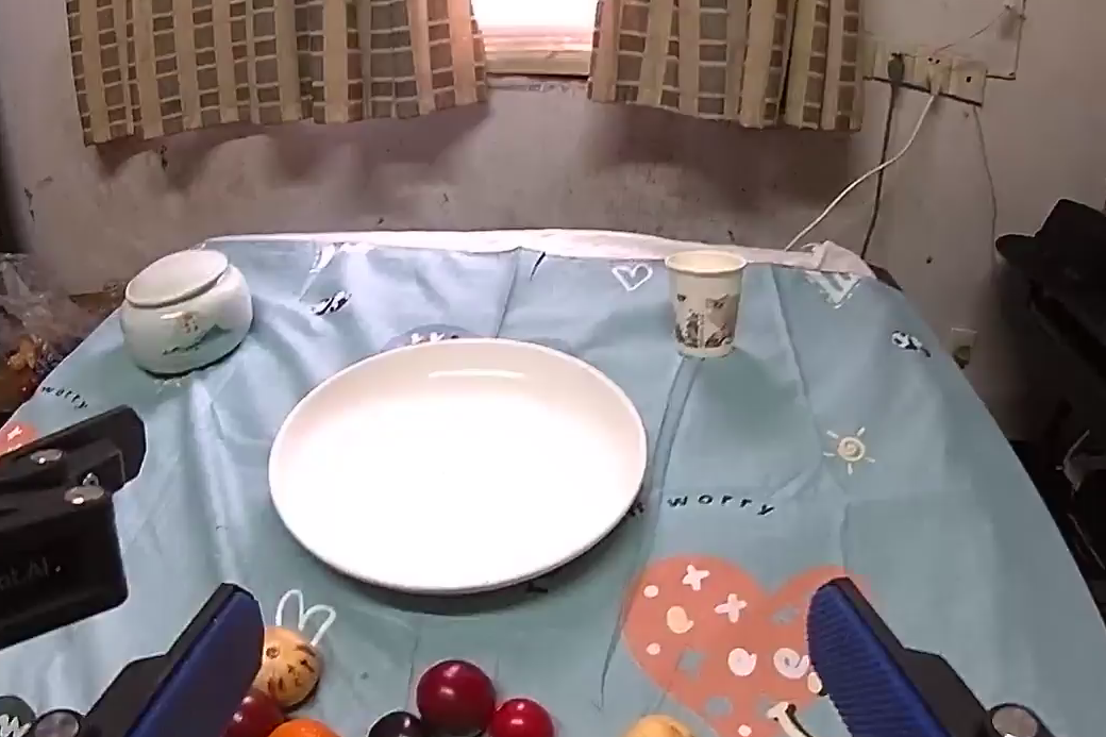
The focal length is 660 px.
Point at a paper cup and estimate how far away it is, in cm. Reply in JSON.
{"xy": [704, 274], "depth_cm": 52.7}
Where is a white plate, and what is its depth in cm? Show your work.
Pixel: (450, 467)
Edges: (269, 466), (644, 466)
Size in the image = 644 − 269 = 375 px
True size ≈ 25.2 cm
Distance = focal length × true size / size in the image = 660 × 25.2 / 375 = 44.4 cm
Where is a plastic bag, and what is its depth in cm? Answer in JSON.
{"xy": [24, 314], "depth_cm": 95.7}
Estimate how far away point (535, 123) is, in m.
1.127
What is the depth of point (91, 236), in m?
1.285
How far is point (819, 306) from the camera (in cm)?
63.1
